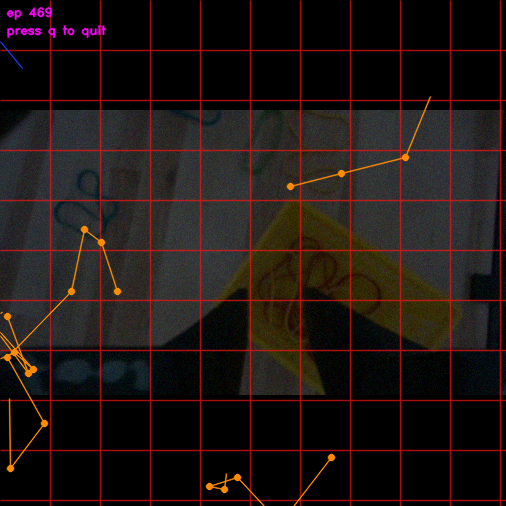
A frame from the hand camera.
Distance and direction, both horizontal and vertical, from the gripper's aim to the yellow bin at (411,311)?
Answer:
12.9 centimeters right / 6.9 centimeters down.
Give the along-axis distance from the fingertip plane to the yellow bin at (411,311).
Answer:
Approximately 9.9 centimeters.
